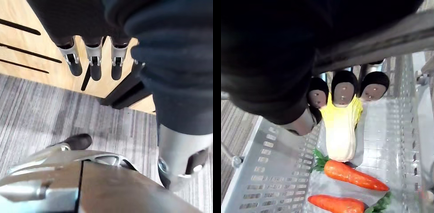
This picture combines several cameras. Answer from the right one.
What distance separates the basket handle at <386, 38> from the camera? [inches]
2.1
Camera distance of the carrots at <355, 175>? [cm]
29.7
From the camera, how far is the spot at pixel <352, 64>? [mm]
64
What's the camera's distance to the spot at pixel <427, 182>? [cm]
13.6
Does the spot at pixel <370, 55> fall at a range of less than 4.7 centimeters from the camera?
No
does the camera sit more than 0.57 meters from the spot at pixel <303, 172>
No
